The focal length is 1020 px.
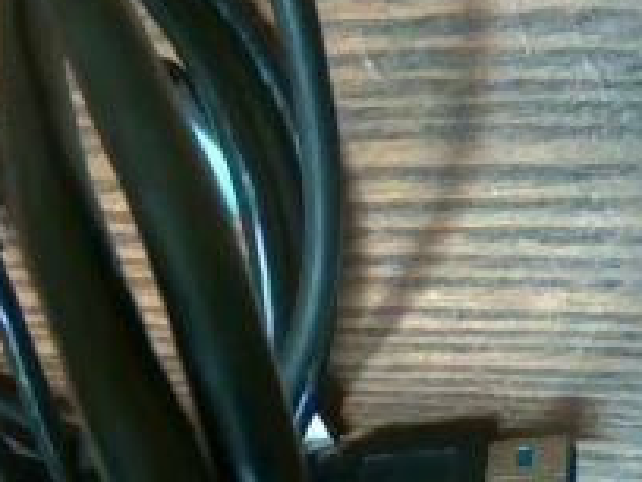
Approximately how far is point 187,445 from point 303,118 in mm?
77

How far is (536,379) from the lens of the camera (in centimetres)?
14.3

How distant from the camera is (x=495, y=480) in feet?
0.466

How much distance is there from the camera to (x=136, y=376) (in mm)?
67

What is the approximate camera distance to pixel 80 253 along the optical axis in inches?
2.80

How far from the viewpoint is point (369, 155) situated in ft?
0.476

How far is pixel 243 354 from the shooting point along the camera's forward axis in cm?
6.7

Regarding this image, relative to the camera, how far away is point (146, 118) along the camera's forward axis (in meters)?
0.070

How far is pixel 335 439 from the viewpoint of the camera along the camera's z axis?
0.522 ft

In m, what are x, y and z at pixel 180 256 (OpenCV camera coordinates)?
(-0.009, 0.001, 0.068)

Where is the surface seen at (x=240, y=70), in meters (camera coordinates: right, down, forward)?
(-0.011, -0.023, 0.146)

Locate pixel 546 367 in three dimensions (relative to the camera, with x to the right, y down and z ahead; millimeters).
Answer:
(32, 18, 141)

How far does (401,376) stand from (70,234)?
0.089 metres

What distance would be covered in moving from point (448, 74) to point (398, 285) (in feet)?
0.103

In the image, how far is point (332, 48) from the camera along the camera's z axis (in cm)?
14.3

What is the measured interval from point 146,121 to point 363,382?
9.3 cm

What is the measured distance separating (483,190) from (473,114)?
0.010 m
